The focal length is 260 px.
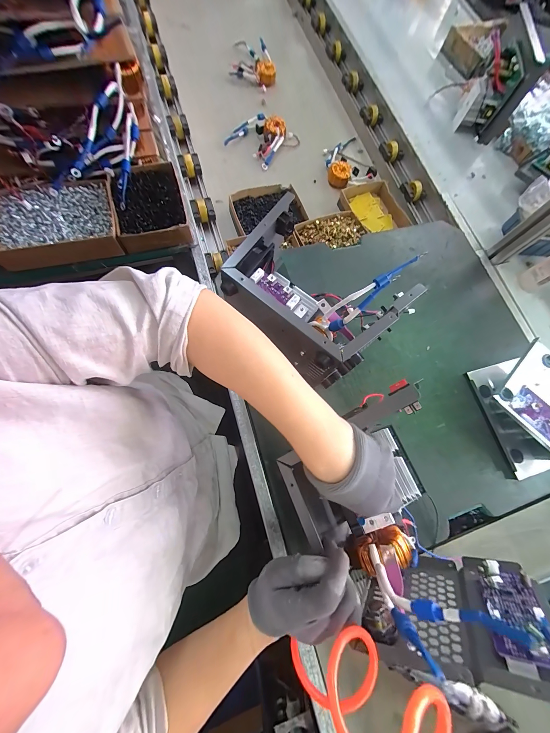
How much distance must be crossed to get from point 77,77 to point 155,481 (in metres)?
0.623

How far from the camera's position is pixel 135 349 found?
238 mm

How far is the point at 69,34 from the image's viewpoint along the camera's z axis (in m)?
0.376

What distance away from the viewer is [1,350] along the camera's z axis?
18.7 centimetres

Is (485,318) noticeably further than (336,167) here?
No

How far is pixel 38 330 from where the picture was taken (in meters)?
0.199

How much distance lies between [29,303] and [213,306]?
0.143m

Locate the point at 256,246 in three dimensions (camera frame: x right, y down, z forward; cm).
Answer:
(-2.9, -18.7, 41.0)

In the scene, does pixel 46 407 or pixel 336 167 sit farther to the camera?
pixel 336 167

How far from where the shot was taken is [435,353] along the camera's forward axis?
0.520 metres

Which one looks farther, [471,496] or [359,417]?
[471,496]

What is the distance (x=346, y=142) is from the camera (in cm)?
80.3

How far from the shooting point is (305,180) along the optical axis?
76.9 cm

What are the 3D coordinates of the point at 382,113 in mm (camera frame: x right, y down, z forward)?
(316, -742, 776)

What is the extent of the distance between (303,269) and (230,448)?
0.431 m

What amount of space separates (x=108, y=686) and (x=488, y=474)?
0.565m

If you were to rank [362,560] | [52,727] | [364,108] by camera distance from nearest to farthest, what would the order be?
[52,727], [362,560], [364,108]

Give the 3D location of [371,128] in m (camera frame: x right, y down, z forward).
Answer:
(0.288, -0.711, 0.787)

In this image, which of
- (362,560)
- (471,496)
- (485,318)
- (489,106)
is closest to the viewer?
(362,560)

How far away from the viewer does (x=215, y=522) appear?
1.670 ft

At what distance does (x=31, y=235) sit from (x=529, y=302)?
1010 millimetres

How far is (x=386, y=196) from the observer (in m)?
0.712

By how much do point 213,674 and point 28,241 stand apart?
27.29 inches
